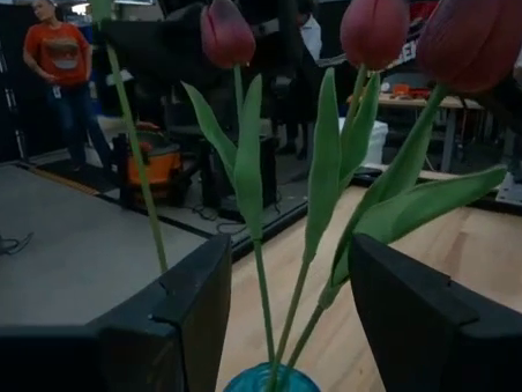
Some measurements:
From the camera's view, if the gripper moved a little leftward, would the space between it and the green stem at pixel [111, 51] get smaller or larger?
Smaller.
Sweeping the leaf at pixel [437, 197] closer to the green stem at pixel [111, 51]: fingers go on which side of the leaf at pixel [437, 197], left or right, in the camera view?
Right.
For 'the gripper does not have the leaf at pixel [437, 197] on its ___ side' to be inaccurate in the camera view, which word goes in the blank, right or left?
Right.
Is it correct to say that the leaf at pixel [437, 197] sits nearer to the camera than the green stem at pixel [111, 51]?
Yes.
